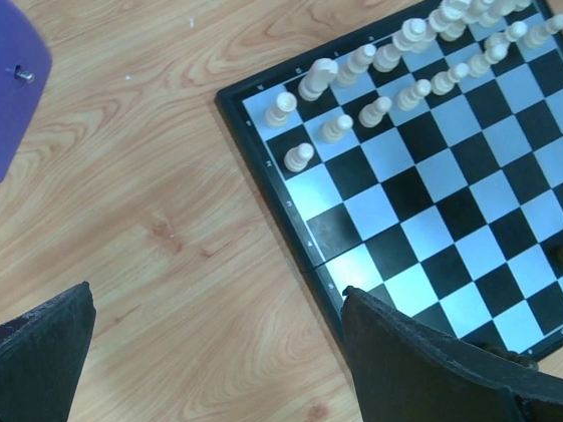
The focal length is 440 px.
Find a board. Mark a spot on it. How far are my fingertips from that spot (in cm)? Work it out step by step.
Where the fingertips would meet: at (217, 295), depth ≈ 14.9 cm
Board: at (428, 213), depth ≈ 31.8 cm
Forward = object depth − fingertip depth = 31.8 − 14.9 = 16.9 cm
Right of the fingertips ≈ 15.3 cm
Down from the fingertips ≈ -4.1 cm
Straight-line distance = √(forward² + right² + down²) = √(16.9² + 15.3² + (-4.1)²) = 23.2 cm
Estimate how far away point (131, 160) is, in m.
0.31
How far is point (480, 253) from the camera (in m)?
0.32
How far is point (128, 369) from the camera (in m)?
0.30
